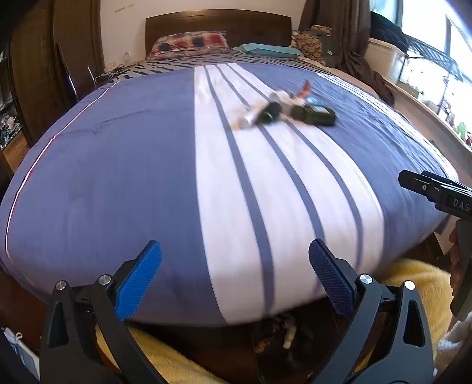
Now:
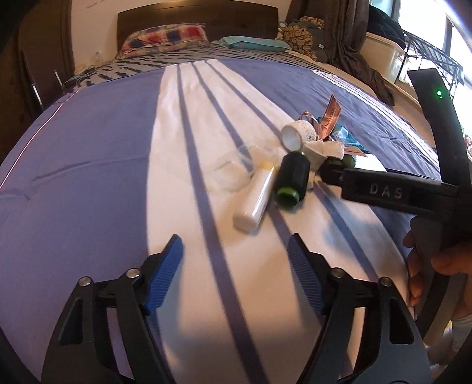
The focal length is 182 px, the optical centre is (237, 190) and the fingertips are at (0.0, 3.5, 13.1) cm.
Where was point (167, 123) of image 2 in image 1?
[203, 97]
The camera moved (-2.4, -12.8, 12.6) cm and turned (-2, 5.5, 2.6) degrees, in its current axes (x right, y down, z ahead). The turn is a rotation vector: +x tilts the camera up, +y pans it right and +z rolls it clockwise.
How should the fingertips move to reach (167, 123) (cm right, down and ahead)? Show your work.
Same point in image 1: (203, 97)
Lens distortion: too large to triangulate
Estimated depth ≈ 22.9 cm
Right of the camera ≈ -9.7 cm
Down from the camera ≈ -9.4 cm
From the fingertips = (right, down, depth) - fingertips = (-9.7, -9.4, 22.9) - (0.0, 3.5, 13.1) = (-9.7, -12.9, 9.8) cm
Would closing now pinch that exact spot? no
